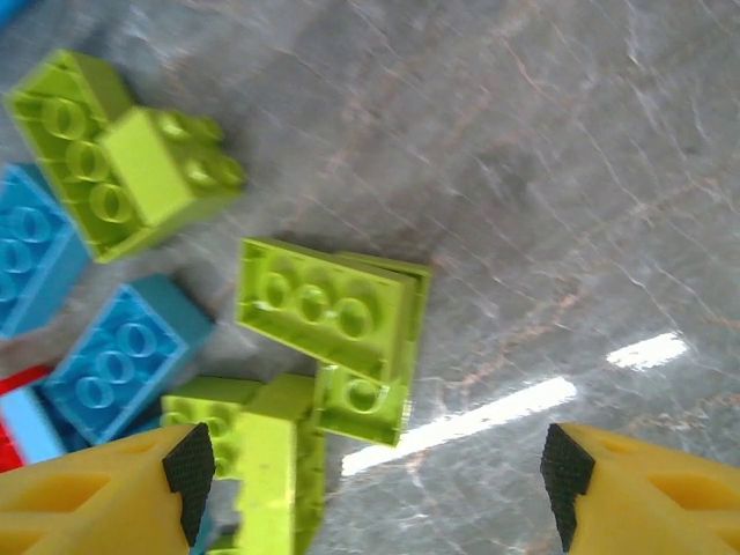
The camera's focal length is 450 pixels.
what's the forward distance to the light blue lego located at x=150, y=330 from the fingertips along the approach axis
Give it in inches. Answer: 2.7 inches
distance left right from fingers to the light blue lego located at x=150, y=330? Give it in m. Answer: 0.081 metres to the left
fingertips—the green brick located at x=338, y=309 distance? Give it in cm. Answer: 5.4 centimetres
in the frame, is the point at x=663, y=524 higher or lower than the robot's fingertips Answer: lower
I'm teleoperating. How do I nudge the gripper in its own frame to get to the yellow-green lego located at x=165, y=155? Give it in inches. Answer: 2.5 inches to the left, 1.8 inches up and 2.6 inches forward
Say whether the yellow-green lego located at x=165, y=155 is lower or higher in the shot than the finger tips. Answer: higher
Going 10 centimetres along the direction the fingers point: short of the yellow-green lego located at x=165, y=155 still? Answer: no
